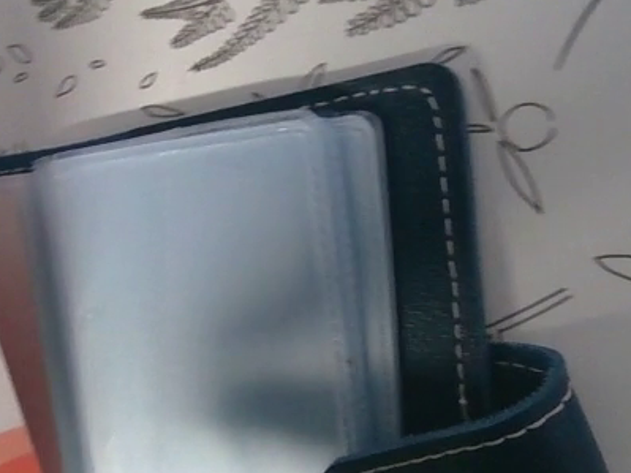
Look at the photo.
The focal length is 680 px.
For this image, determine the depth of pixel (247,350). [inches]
Pixel (247,350) sits about 4.3 in away.
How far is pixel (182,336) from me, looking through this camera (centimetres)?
Roughly 11.4 cm.
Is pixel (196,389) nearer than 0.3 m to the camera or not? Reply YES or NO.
YES.
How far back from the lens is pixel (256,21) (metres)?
Depth: 0.112 m.
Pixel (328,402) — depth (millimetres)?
About 105 mm from the camera.
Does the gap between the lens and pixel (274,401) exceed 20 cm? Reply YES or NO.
NO.
